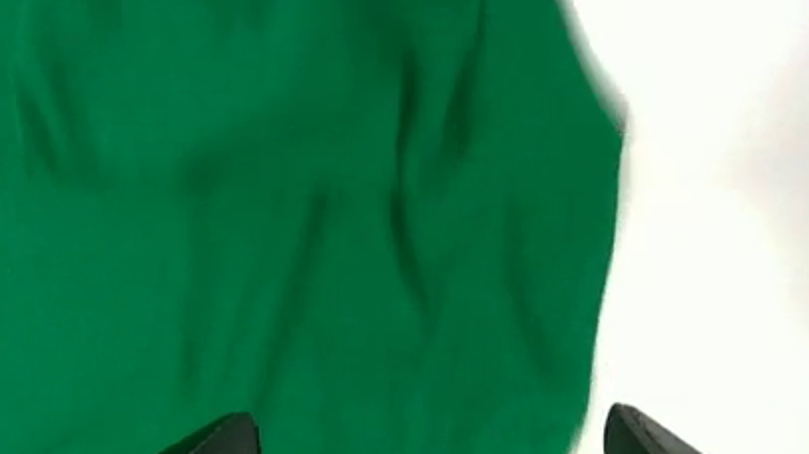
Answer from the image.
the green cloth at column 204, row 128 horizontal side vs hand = left
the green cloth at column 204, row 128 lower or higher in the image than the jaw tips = higher
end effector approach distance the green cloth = 5.9 in
